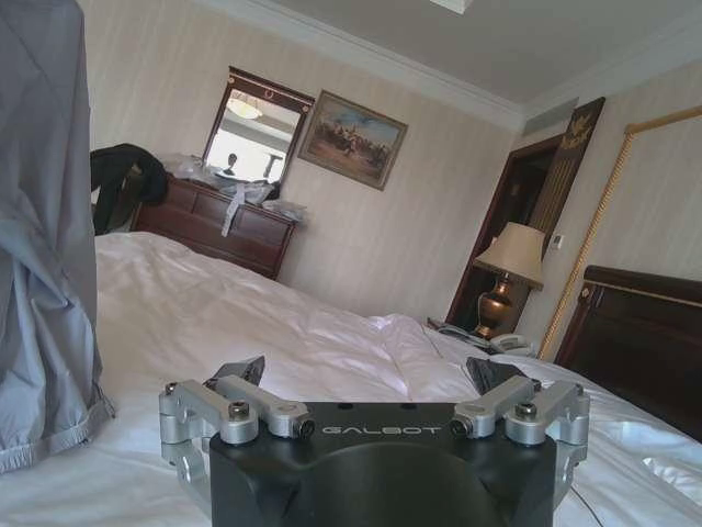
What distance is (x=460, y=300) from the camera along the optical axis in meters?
3.914

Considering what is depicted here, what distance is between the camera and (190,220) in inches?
129.16

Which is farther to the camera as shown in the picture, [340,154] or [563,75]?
[340,154]

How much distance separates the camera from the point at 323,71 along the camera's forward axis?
3720 mm

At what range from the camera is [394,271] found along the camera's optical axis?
12.967ft

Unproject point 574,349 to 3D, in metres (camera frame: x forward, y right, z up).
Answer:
(2.116, 1.138, -0.413)

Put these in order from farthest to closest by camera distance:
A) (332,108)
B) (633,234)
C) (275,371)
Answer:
1. (332,108)
2. (633,234)
3. (275,371)

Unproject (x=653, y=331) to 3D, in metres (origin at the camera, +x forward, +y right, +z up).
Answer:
(1.704, 1.236, -0.259)

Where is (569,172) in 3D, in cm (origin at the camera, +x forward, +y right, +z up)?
(277.1, 146.1, 60.9)

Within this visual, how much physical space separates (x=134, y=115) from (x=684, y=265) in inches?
154.35

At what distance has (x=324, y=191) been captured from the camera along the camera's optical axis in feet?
12.554

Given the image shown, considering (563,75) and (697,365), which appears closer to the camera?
(697,365)

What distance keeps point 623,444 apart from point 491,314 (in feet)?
4.554

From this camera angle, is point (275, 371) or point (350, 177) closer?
point (275, 371)

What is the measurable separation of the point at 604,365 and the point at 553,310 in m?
0.597

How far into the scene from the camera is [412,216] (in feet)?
12.835

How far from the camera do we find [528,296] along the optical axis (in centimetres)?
277.2

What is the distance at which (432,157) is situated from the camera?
386.9 cm

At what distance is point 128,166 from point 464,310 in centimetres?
294.2

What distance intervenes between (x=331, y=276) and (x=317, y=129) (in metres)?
1.306

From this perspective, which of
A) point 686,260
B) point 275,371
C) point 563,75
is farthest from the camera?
point 563,75

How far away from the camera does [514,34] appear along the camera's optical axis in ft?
9.310

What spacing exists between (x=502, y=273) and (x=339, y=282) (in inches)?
65.80
